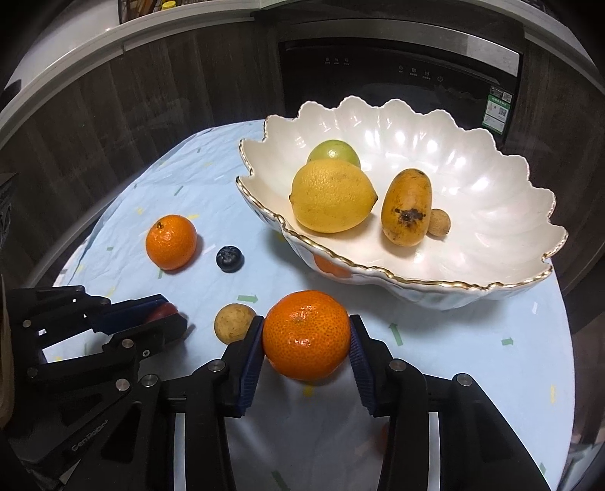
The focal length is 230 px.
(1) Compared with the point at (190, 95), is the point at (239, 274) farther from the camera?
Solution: no
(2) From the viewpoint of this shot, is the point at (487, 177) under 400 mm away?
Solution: yes
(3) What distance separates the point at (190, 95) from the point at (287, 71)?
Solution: 274 mm
